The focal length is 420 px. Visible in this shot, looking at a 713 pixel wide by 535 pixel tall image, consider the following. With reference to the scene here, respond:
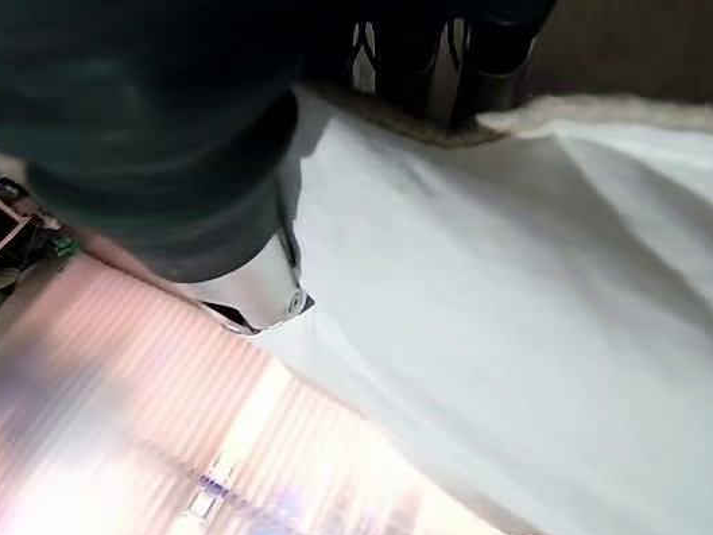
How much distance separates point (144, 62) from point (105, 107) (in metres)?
0.016

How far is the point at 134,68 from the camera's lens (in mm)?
108

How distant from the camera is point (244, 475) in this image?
1619 mm

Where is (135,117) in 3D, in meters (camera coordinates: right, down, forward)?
(-0.060, -0.040, 0.113)

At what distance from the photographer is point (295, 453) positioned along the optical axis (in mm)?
1662

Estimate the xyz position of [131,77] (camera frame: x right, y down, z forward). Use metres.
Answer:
(-0.059, -0.050, 0.109)

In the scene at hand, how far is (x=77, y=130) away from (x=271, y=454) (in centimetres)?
174.5

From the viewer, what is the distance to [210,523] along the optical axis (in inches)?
60.17

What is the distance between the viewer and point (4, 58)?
10.2 cm

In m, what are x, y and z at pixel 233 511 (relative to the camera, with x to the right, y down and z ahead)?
(-0.452, 0.898, 1.551)

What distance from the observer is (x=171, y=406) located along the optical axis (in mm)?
1753

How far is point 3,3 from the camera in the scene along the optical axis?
3.63 inches

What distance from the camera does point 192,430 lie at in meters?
1.703

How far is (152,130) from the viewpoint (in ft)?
0.370
